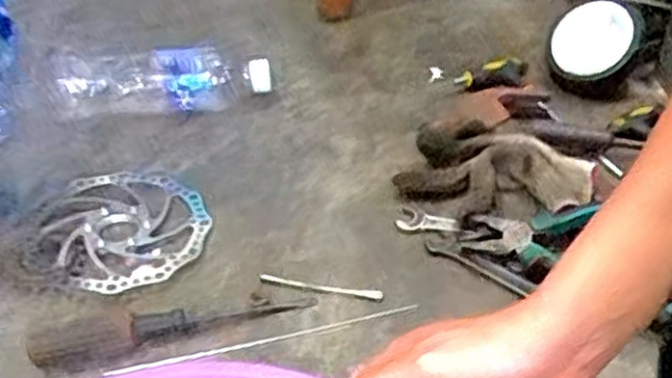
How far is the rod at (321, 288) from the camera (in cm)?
61.1
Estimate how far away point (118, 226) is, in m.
0.628
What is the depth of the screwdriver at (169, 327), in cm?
56.7
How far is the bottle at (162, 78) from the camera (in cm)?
73.9
